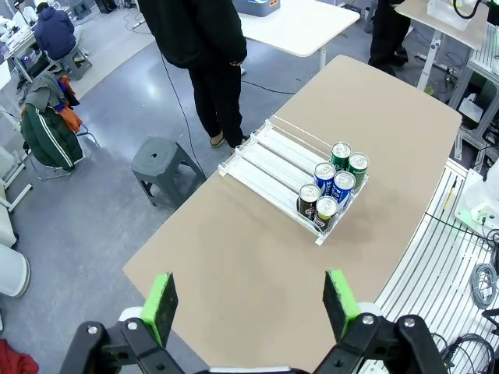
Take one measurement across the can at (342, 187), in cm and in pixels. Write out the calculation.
Real span ≈ 4.7 cm
Opposite edges: (333, 183), (351, 191)
Span in pixels = √((351 - 333)² + (191 - 183)²) = 20 px
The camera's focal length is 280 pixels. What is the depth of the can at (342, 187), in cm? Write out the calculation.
Depth = focal length · real span / span in pixels = 280 · 4.7 / 20 = 65.8 cm
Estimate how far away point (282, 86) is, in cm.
228.3
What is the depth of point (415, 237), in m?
0.800
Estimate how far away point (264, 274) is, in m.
0.697
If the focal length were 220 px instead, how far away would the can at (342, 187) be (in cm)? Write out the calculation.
Depth = focal length · real span / span in pixels = 220 · 4.7 / 20 = 51.7 cm
